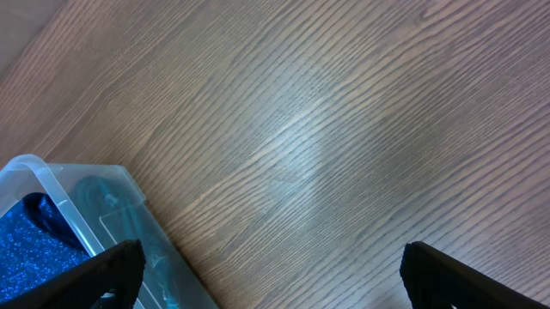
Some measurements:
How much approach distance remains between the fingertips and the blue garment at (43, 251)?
158 millimeters
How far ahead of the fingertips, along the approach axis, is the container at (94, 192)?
219 millimeters
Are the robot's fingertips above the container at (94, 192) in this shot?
no
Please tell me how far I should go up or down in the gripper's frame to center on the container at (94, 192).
116 millimeters down
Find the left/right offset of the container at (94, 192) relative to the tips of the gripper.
222 millimeters left
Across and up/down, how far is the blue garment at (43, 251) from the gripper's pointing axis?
254 millimeters left, 154 millimeters down
